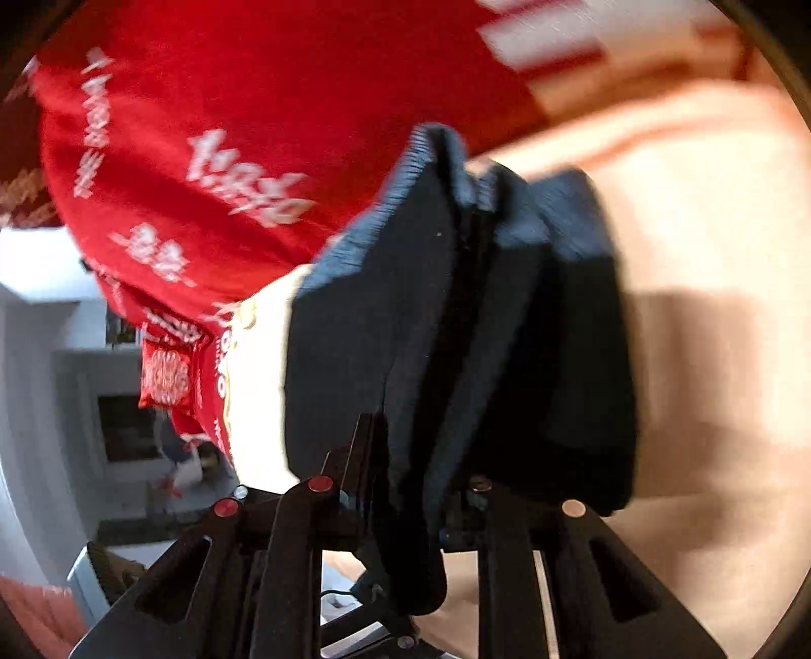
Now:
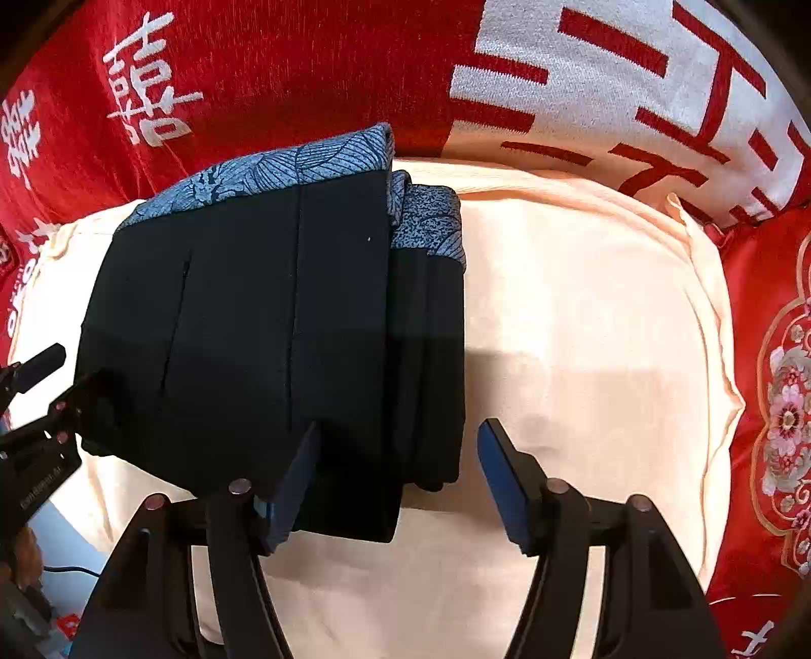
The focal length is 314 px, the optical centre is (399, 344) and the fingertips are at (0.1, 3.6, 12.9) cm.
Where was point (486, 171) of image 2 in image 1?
[599, 125]
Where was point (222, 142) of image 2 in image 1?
[349, 199]
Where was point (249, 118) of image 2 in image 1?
[355, 174]
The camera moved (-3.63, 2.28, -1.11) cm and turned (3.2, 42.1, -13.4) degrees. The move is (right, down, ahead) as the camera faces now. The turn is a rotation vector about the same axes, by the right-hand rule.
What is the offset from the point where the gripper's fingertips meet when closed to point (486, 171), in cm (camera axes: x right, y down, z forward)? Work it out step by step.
In image 1: (599, 125)
Lens distortion: too large to triangulate
Depth ≈ 20.8 cm
Right of the camera ≈ 6.7 cm
Down from the camera ≈ -13.3 cm
From the fingertips = (right, down, depth) - fingertips = (6.7, -13.3, 20.8) - (0.1, 3.6, 12.9) = (6.6, -16.9, 7.9) cm
Would closing now pinch that exact spot? no
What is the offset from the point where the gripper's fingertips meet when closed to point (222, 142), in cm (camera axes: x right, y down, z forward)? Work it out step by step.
In image 1: (349, 199)
Lens distortion: too large to triangulate
Depth ≈ 19.7 cm
Right of the camera ≈ -15.3 cm
Down from the camera ≈ -17.5 cm
From the fingertips = (right, down, depth) - fingertips = (-15.3, -17.5, 19.7) - (0.1, 3.6, 12.9) = (-15.4, -21.1, 6.8) cm
Would closing now pinch that exact spot? no
